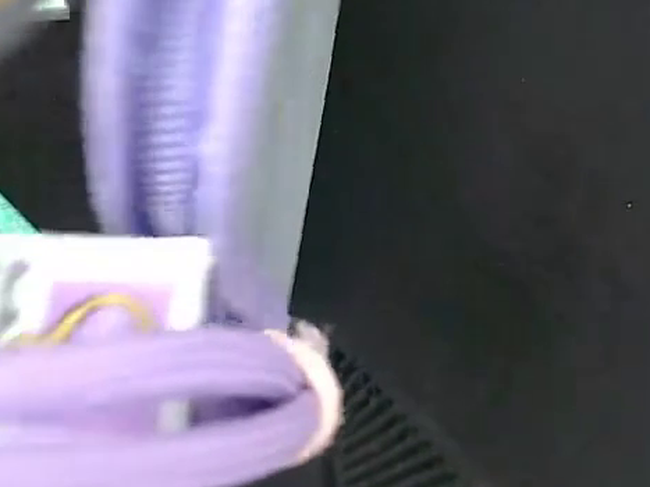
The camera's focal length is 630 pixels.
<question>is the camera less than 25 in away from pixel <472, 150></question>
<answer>Yes.</answer>
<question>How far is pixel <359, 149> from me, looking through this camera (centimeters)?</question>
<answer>25.1 cm.</answer>
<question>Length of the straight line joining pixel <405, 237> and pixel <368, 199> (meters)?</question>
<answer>0.022 m.</answer>
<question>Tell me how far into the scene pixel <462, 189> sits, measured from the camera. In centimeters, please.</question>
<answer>26.5 cm.</answer>
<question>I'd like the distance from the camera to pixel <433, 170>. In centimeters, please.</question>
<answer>26.1 cm.</answer>
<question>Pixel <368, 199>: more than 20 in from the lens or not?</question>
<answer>No.</answer>
